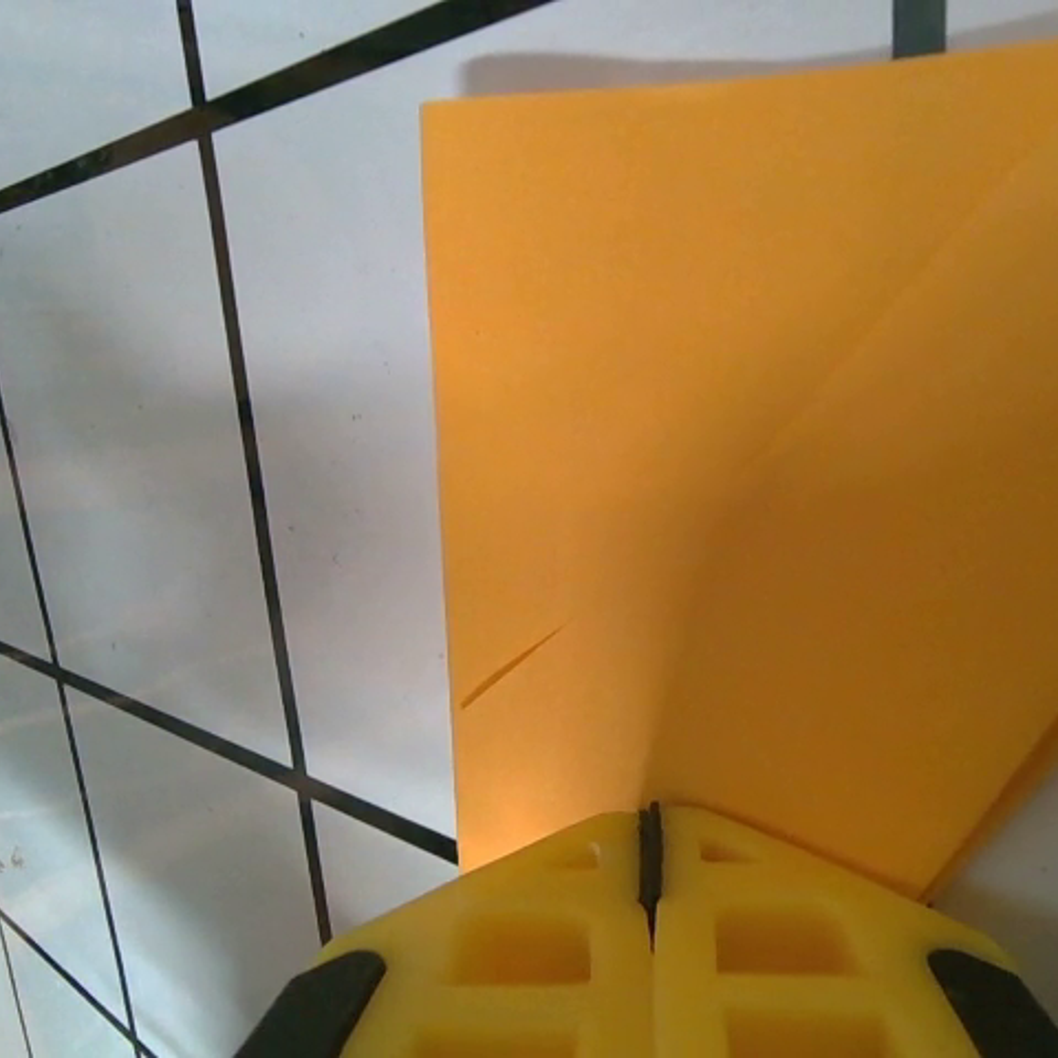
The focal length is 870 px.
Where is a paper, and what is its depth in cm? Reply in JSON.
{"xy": [851, 384], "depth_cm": 7.0}
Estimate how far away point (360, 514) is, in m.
0.12
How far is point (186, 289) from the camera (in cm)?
13.1
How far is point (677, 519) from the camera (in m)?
0.08
